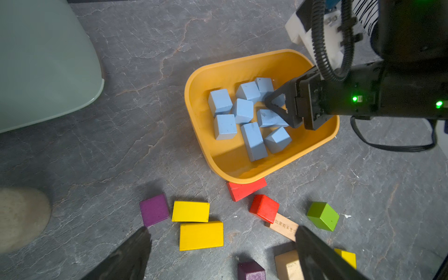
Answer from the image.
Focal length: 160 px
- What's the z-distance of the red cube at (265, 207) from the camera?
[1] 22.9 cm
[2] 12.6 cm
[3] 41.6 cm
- 1
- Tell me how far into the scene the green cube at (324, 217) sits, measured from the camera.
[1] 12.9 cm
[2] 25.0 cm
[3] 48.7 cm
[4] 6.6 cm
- 2
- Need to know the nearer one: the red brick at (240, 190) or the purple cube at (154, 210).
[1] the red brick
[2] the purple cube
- 2
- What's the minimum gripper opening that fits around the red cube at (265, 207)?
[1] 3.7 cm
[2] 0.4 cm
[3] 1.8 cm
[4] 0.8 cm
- 1
